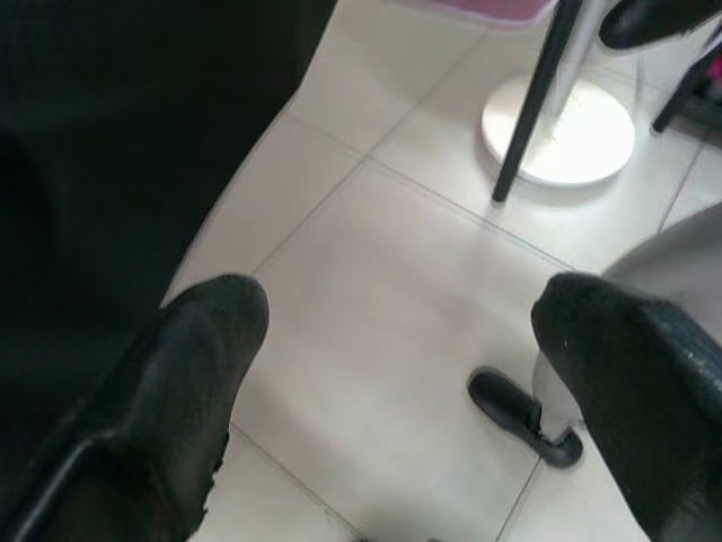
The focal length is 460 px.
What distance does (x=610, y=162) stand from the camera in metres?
0.89

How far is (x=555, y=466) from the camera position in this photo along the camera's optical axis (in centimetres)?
64.2

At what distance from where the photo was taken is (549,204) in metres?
0.87

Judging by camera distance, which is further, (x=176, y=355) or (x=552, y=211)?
(x=552, y=211)

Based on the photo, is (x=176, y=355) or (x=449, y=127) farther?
(x=449, y=127)

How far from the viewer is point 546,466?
0.65 meters

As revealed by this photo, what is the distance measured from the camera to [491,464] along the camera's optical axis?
647 mm

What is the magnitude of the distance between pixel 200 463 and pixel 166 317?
23 mm

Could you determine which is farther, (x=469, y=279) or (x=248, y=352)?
(x=469, y=279)

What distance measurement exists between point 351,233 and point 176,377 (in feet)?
2.61

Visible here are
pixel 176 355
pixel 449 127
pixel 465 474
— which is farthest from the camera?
pixel 449 127

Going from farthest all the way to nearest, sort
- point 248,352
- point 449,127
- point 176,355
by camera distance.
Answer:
point 449,127, point 248,352, point 176,355

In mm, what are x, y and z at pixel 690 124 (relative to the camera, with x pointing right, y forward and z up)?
(672, 937, 299)

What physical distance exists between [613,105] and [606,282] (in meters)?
1.05

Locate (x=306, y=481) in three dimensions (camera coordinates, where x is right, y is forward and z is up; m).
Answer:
(-0.085, 0.656, -0.305)

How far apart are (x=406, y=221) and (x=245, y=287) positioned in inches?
30.70

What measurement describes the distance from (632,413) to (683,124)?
3.673 feet

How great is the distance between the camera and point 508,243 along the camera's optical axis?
32.84 inches

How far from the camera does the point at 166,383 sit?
0.207ft

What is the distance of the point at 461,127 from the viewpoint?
38.21 inches

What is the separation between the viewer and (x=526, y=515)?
0.61 meters

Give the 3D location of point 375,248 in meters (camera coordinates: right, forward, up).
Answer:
(0.018, 0.841, 0.038)

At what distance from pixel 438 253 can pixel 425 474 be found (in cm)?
37.3
